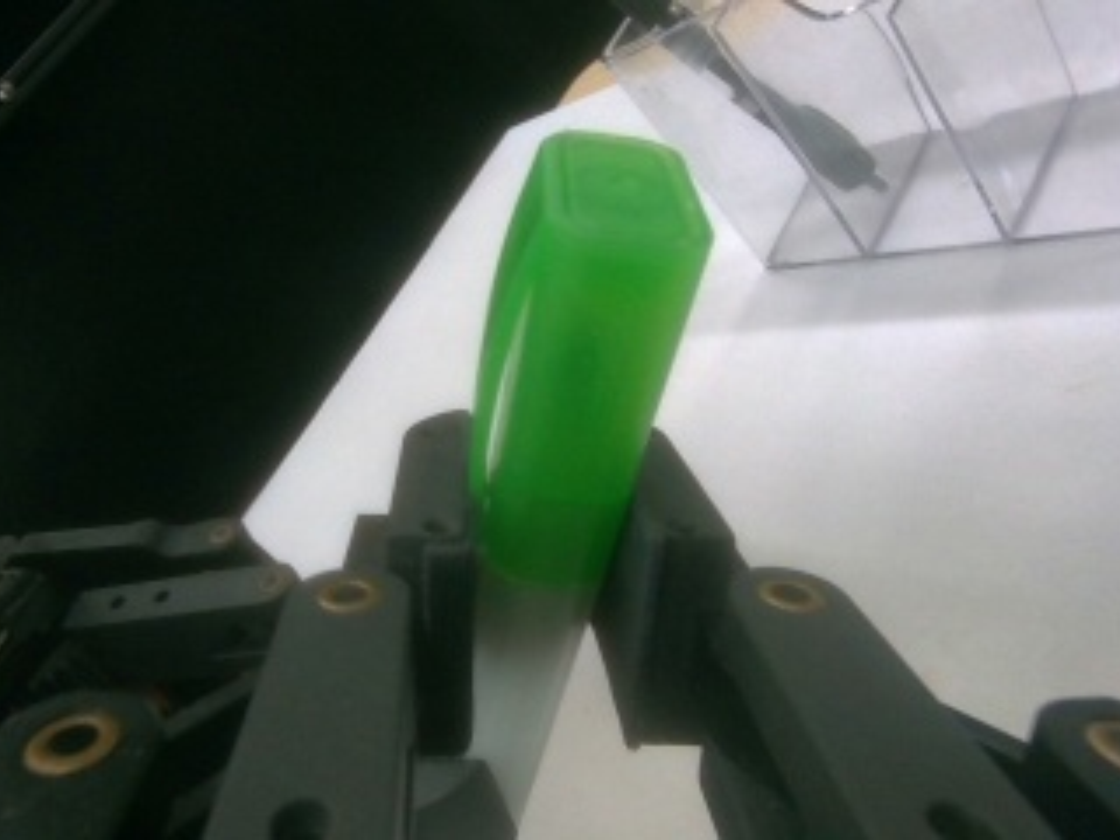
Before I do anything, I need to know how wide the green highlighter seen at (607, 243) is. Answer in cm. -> Probably around 1.9 centimetres.
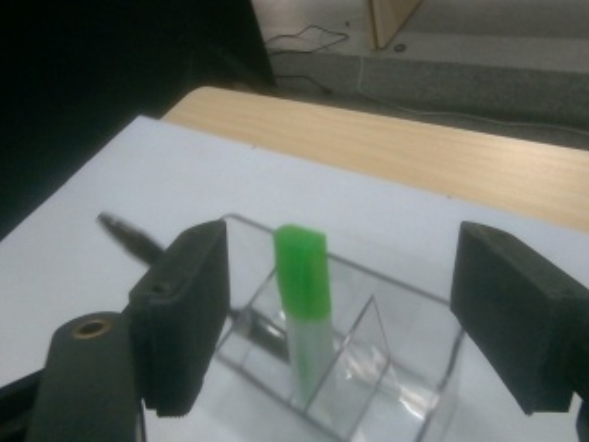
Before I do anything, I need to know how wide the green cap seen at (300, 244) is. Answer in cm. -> Probably around 2.2 centimetres.
